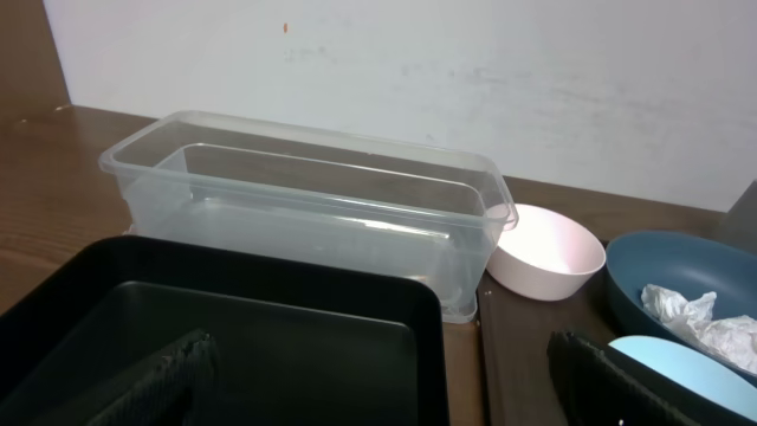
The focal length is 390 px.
**Question:** How far in front of the tool tip does the white tissue at (724, 337) sit along the gripper's pointing direction, ignoring sideways offset?
1. 5.8 inches
2. 10.4 inches
**Answer:** 1

**Question:** what sideways move puts the gripper in line with the white tissue at (724, 337)?
1. right: 10.3 inches
2. left: 10.3 inches
**Answer:** 1

